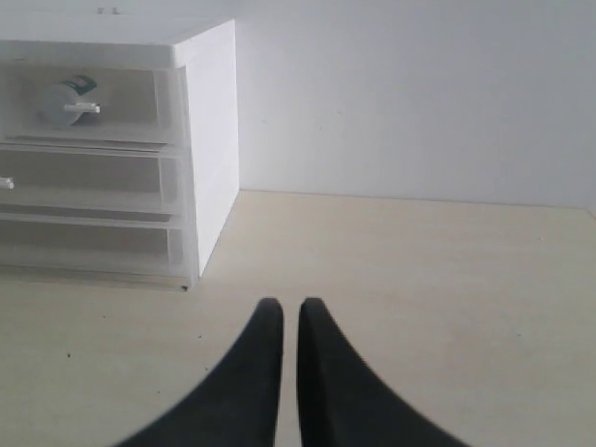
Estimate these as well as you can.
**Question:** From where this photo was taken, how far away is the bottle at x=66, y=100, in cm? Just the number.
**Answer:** 41.9

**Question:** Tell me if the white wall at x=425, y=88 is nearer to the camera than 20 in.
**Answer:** no

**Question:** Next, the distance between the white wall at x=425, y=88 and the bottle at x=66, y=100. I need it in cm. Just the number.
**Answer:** 43.4

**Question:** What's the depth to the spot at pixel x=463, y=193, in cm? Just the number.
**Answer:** 70.0

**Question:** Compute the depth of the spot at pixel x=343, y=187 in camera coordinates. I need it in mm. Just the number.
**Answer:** 709

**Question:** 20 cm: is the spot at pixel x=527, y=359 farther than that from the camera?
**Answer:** yes

